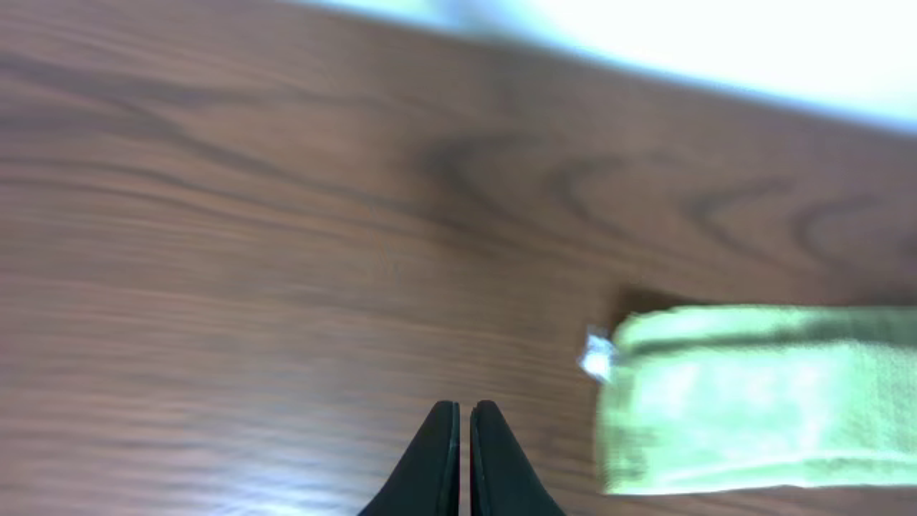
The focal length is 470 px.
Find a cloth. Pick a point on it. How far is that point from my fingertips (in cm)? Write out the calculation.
Where the fingertips would meet: at (457, 424), depth ≈ 9.5 cm
Cloth: at (760, 394), depth ≈ 33.9 cm
Ahead = object depth - fingertip depth = 33.9 - 9.5 = 24.4 cm
Right of the fingertips ≈ 22.0 cm
Down from the fingertips ≈ 6.6 cm
Straight-line distance = √(ahead² + right² + down²) = √(24.4² + 22.0² + 6.6²) = 33.5 cm
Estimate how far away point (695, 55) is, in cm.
36.4
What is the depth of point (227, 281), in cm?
29.1
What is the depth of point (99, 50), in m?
0.300
